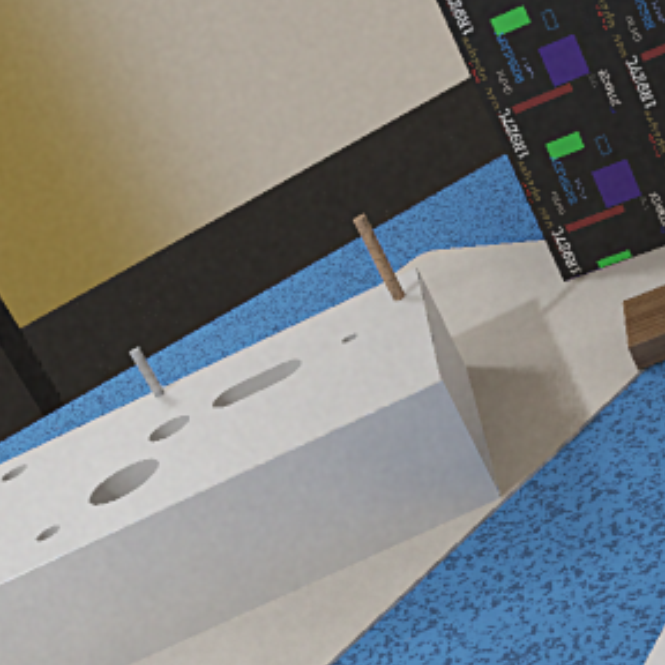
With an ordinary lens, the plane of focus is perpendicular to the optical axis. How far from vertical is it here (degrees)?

17°

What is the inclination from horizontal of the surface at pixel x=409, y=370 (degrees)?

0°

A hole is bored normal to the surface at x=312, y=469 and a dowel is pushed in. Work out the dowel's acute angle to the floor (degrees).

0°

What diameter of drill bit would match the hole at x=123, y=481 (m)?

0.028 m

